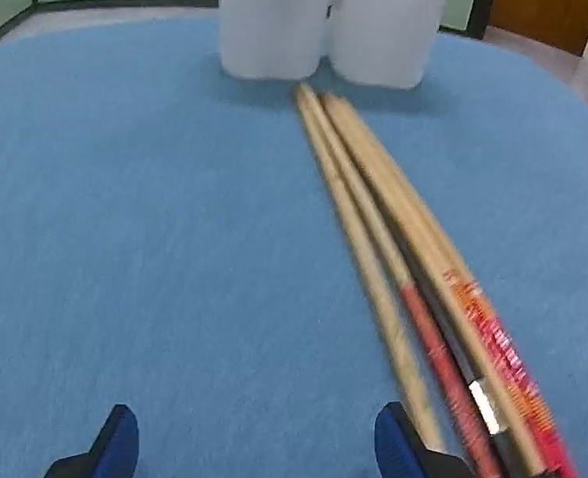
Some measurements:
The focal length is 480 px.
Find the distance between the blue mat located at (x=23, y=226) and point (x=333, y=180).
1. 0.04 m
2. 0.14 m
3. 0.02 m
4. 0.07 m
2.
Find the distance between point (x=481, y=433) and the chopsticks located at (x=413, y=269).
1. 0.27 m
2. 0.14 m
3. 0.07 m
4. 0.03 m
3.
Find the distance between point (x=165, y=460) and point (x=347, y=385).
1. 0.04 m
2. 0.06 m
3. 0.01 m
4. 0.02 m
2.
